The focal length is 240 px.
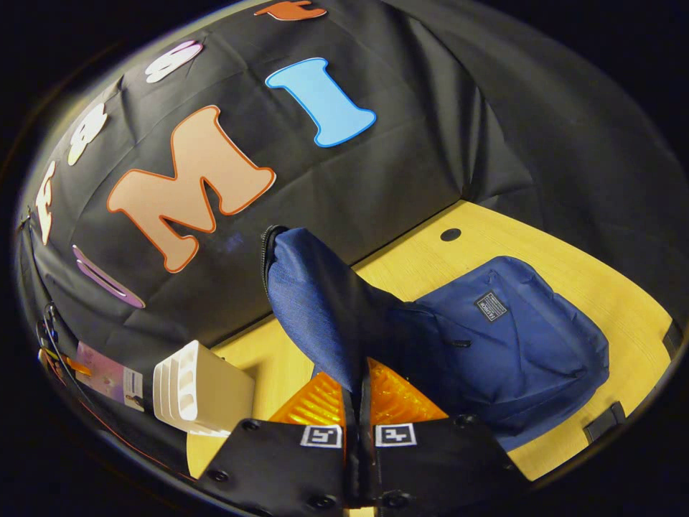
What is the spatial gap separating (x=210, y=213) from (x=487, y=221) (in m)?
0.64

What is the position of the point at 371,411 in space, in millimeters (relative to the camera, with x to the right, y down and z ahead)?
(11, 76, 80)

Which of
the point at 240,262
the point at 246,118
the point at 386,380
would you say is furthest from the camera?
the point at 240,262

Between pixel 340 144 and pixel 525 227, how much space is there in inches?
17.75

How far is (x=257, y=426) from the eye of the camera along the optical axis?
60 mm

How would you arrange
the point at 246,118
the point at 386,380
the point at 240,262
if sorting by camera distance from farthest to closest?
the point at 240,262 > the point at 246,118 > the point at 386,380

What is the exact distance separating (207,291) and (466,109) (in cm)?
88.8

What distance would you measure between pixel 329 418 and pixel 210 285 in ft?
1.83

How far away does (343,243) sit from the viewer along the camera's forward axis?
547 mm

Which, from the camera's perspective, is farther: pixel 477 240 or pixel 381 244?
pixel 381 244

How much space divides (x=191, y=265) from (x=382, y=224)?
1.585 feet

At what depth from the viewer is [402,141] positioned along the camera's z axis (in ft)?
1.50

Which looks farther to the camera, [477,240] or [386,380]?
[477,240]

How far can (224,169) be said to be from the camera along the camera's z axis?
16.24 inches

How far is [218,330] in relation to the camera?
0.60 meters

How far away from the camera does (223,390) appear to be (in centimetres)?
36.1

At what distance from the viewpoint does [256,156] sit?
1.388 feet

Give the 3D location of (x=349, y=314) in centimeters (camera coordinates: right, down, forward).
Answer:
(0.3, 4.1, 14.5)

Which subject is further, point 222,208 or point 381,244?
point 381,244

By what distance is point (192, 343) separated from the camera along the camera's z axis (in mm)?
391

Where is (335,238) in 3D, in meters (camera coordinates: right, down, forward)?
(-0.021, -0.052, 0.536)

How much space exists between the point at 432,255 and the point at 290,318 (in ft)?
1.42

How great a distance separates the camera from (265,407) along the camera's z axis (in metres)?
0.36
